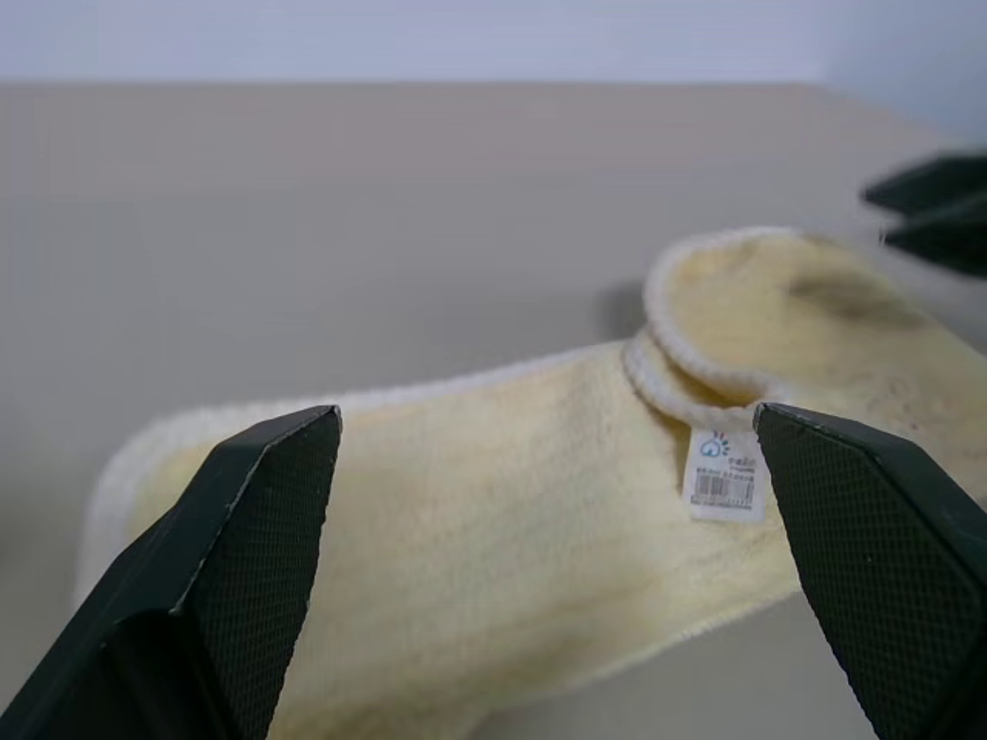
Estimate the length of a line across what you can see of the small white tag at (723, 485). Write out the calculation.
Actual size ~ 2.9 cm
Edge pixels: (722, 520), (727, 432)
Size in the image = sqrt((727 - 722)**2 + (520 - 432)**2) = 88 px
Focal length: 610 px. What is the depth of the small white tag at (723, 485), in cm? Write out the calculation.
Distance = focal length * actual size / size in the image = 610 * 2.9 / 88 = 20.1 cm
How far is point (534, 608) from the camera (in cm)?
16.7
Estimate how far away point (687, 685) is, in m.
0.157
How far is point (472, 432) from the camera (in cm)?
20.8
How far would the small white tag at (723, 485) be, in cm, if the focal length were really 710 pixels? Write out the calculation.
Distance = focal length * actual size / size in the image = 710 * 2.9 / 88 = 23.4 cm
